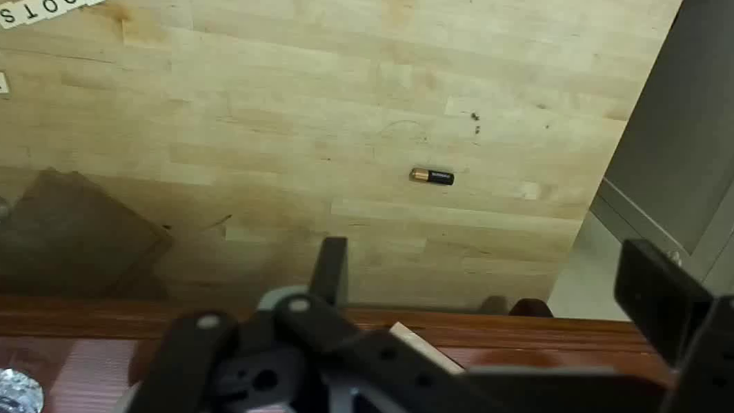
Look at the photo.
(1) camera to the battery @ (432, 175) distance pls
Solution: 58.8 cm
(2) Checking: how far is the spot at (641, 163) from my camera right now?
Solution: 104.6 cm
(3) From the camera, how far is the spot at (529, 240)?
Solution: 66.3 cm
(4) Depth to the spot at (41, 21), please.
Solution: 45.7 cm
(5) Is the distance from the camera to the spot at (72, 347) smaller than the distance from the camera to the spot at (475, 342)?
Solution: yes
(6) Please estimate how far the spot at (641, 163) lies from the battery @ (432, 175).
Solution: 68.3 cm
